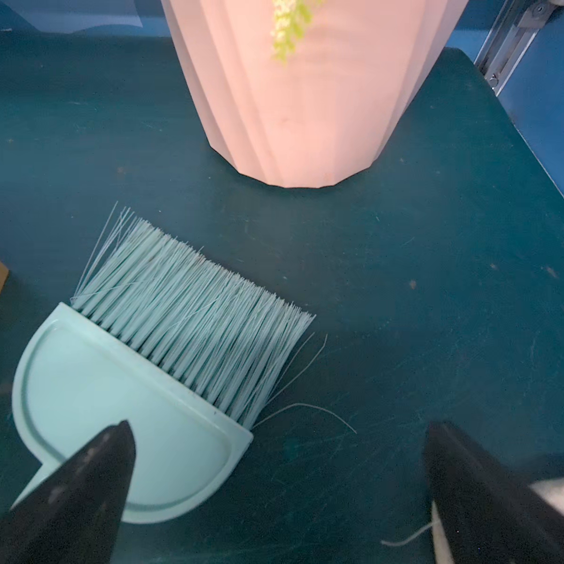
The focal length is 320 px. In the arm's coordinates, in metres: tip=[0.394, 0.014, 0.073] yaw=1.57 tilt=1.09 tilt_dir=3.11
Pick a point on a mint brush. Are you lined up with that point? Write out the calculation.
Mint brush: at (137, 390)
Spot straight below the gripper: (269, 467)
Gap right in the image ≈ -0.065 m
Gap up in the image ≈ 0.029 m
Image right, in the arm's axes = (cos(yaw), sin(yaw)) = (cos(1.57), sin(1.57)) = (0.001, 1.000)
Image up, in the arm's axes = (-sin(yaw), cos(yaw)) = (-1.000, 0.001)
Move = gap right × image right + gap up × image up = -0.065 × (0.001, 1.000) + 0.029 × (-1.000, 0.001) = (-0.029, -0.065) m
Target = tip + move = (0.394, 0.014) + (-0.029, -0.065) = (0.365, -0.051) m
Length of the move = √((-0.029)² + (-0.065)²) = 0.071 m
Lined up (within 0.02 m)? 0.071 ≥ 0.02, so no
